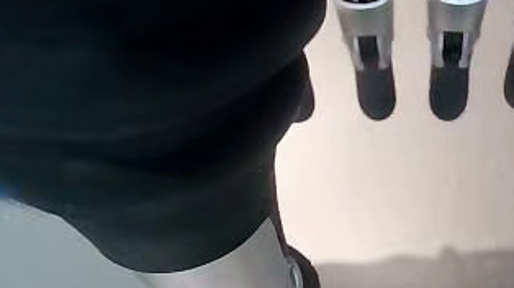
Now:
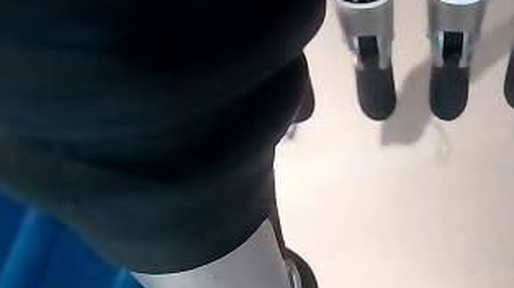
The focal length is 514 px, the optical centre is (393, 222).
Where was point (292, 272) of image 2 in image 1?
on the gripper
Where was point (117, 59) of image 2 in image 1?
on the gripper
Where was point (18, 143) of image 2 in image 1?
on the gripper
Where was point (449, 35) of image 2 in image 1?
on the gripper
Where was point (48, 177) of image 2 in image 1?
on the gripper
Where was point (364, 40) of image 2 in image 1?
on the gripper
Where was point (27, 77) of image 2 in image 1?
on the gripper
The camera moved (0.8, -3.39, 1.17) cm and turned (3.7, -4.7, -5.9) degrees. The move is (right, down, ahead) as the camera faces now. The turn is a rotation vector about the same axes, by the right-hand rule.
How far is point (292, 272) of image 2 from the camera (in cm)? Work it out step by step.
In image 1: it moves with the camera, so can't triangulate
Estimated depth ≈ 10.4 cm
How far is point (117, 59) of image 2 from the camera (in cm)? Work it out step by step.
In image 1: it moves with the camera, so can't triangulate
Estimated depth ≈ 4.9 cm
